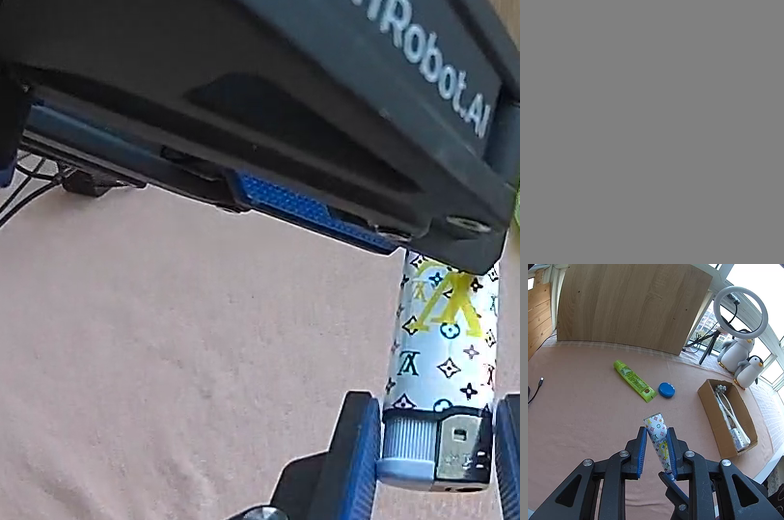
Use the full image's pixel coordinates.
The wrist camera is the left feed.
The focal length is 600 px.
<question>What's the 3D distance the silver cap located at <435, 450> to the spot at pixel <241, 369>? No need to be exact. Answer in a sentence.</question>
<answer>In the real scene, the silver cap located at <435, 450> and the spot at pixel <241, 369> are separated by 19 centimetres, point to point.</answer>
<question>What's the 3D distance the spot at pixel <461, 409> to the spot at pixel <53, 511>? No need to be exact. Answer in a sentence.</question>
<answer>In the real scene, the spot at pixel <461, 409> and the spot at pixel <53, 511> are separated by 20 centimetres, point to point.</answer>
<question>What's the 3D distance the spot at pixel <364, 256> to the spot at pixel <1, 420>? No need to be exact. Answer in a sentence.</question>
<answer>In the real scene, the spot at pixel <364, 256> and the spot at pixel <1, 420> are separated by 23 centimetres, point to point.</answer>
<question>What's the 3D distance the spot at pixel <314, 505> to the spot at pixel <96, 353>? No need to be exact. Answer in a sentence.</question>
<answer>In the real scene, the spot at pixel <314, 505> and the spot at pixel <96, 353> are separated by 25 centimetres, point to point.</answer>
<question>Relative to the camera, is the spot at pixel <314, 505> farther off than the silver cap located at <435, 450>? (Y/N)</question>
<answer>N</answer>
<question>Relative to the camera, is the spot at pixel <241, 369> nearer than the spot at pixel <53, 511>? (Y/N)</question>
<answer>N</answer>
<question>what is distance of the spot at pixel <461, 409> to the camera
No need to be exact. Answer in a sentence.</question>
<answer>The distance between the lens and the spot at pixel <461, 409> is 11 centimetres.</answer>
